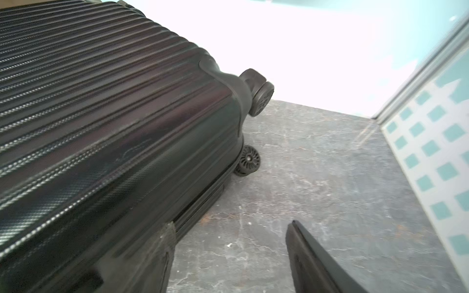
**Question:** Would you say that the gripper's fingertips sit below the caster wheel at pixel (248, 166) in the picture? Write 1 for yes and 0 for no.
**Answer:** 1

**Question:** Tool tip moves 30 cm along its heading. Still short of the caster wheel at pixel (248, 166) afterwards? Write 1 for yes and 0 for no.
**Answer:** 0

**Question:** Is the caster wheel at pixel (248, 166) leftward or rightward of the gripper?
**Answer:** right

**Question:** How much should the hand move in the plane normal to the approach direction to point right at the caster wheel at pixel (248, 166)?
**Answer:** 3.2 cm to the right, then 10.1 cm down

